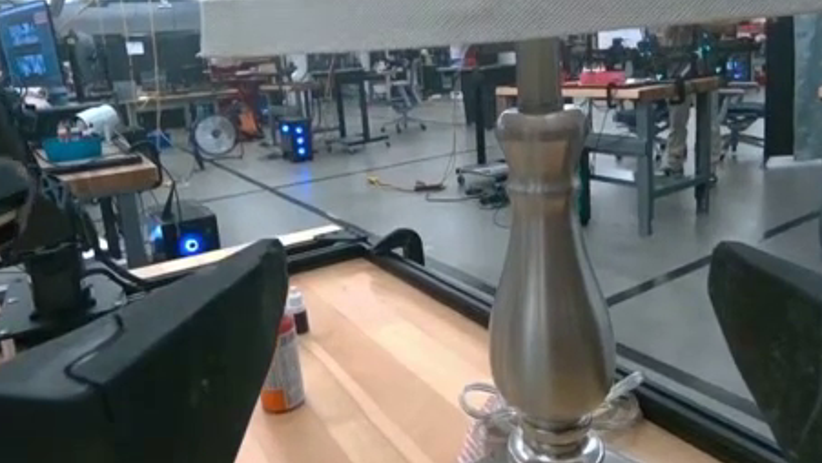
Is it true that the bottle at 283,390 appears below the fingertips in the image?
yes
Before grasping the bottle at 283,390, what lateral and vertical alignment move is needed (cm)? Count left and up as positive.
(13.3, -27.0)
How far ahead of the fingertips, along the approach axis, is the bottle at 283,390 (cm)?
28.9
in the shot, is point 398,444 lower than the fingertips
yes
